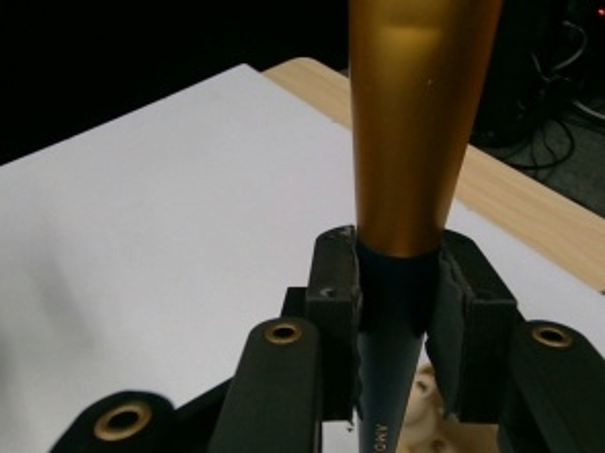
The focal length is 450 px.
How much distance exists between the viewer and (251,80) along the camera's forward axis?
601mm

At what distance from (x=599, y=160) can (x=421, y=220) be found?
65.04 inches

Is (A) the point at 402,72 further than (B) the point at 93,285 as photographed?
No

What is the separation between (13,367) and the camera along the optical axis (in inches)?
14.23

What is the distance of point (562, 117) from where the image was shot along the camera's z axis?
5.122 feet

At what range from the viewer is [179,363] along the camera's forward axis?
33.8cm

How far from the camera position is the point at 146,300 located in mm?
384

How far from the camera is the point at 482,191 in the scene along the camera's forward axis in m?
0.436

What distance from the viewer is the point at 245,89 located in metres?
0.587

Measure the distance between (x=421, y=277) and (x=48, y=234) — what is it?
460mm

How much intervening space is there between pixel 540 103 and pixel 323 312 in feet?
5.362

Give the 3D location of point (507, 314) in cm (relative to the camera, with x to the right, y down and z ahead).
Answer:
(3.2, 1.4, 6.7)

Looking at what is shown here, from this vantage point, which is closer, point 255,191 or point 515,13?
point 255,191

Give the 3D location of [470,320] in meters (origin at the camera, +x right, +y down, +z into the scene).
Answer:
(0.027, 0.015, 0.068)

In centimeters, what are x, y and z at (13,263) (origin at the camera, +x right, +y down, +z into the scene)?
(-26.6, 3.4, 43.8)

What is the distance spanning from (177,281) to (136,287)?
36 mm

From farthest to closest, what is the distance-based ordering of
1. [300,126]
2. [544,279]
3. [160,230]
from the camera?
1. [300,126]
2. [160,230]
3. [544,279]

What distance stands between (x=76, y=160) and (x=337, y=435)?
1.415ft

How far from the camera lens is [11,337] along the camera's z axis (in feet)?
1.252

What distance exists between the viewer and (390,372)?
0.300 ft

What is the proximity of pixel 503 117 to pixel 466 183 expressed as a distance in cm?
110.0

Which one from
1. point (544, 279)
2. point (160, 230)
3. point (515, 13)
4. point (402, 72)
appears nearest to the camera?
point (402, 72)

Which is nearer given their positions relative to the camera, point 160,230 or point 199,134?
point 160,230
